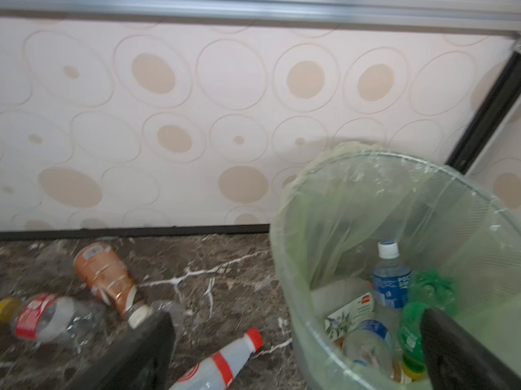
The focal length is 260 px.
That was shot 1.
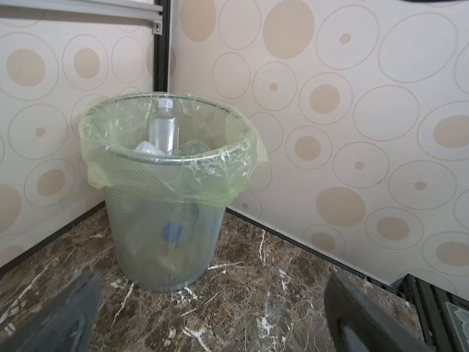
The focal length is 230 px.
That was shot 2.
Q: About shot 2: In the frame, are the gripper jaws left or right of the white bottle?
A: right
